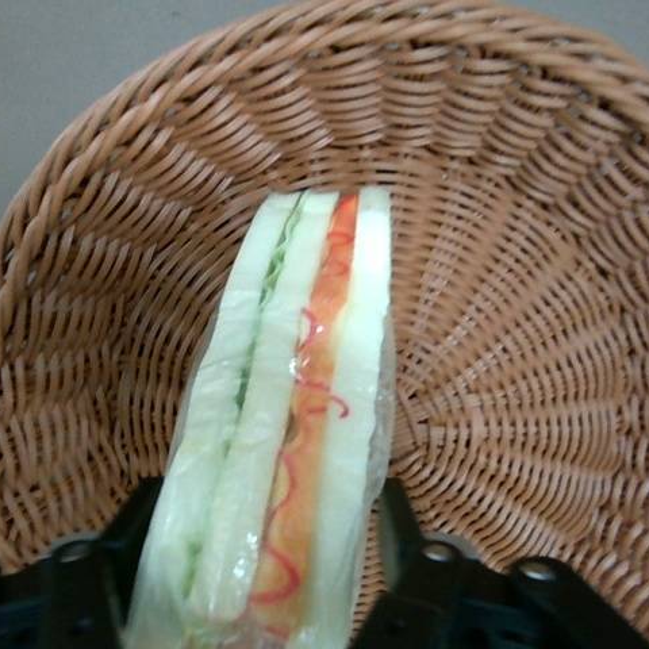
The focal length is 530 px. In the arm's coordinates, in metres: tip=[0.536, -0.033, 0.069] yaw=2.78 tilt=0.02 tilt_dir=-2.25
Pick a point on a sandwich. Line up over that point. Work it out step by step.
Sandwich: at (283, 445)
Going straight down, the gripper lands at: (275, 499)
Gap right in the image ~ 0.004 m
Gap up in the image ~ 0.029 m
Image right, in the arm's axes = (cos(yaw), sin(yaw)) = (cos(2.78), sin(2.78)) = (-0.935, 0.354)
Image up, in the arm's axes = (-sin(yaw), cos(yaw)) = (-0.354, -0.935)
Move = gap right * image right + gap up * image up = 0.004 * (-0.935, 0.354) + 0.029 * (-0.354, -0.935) = (-0.014, -0.026) m
Goal = tip + move = (0.536, -0.033) + (-0.014, -0.026) = (0.522, -0.059) m
Distance to move = sqrt((-0.014)**2 + (-0.026)**2) = 0.030 m
Lined up already (within 0.02 m)? 0.030 >= 0.02, so no
